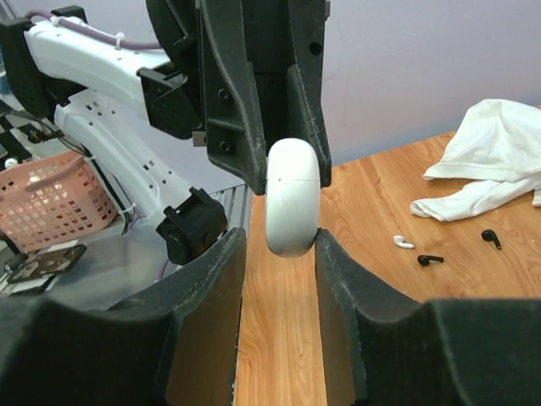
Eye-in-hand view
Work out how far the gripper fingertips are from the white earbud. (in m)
0.407 metres
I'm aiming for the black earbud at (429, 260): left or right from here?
right
